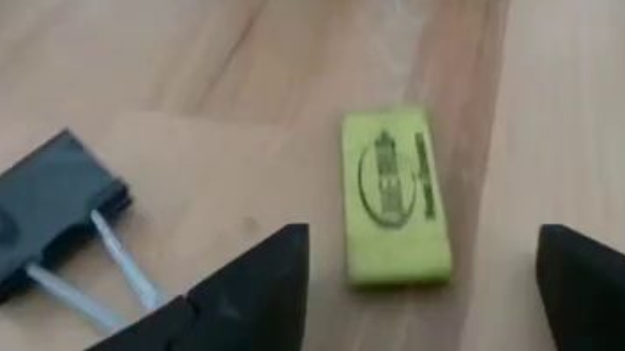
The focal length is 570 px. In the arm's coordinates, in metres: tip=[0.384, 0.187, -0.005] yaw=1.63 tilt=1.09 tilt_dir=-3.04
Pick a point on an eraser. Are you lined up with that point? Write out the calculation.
Eraser: at (398, 249)
Spot straight below the gripper: (423, 258)
Gap right in the image ≈ -0.006 m
Gap up in the image ≈ 0.002 m
Image right, in the arm's axes = (cos(yaw), sin(yaw)) = (cos(1.63), sin(1.63)) = (-0.059, 0.998)
Image up, in the arm's axes = (-sin(yaw), cos(yaw)) = (-0.998, -0.059)
Move = gap right × image right + gap up × image up = -0.006 × (-0.059, 0.998) + 0.002 × (-0.998, -0.059) = (-0.002, -0.006) m
New position = tip + move = (0.384, 0.187) + (-0.002, -0.006) = (0.382, 0.181) m
Distance to move = √((-0.002)² + (-0.006)²) = 0.006 m
Lined up (within 0.02 m)? 0.006 < 0.02, so yes
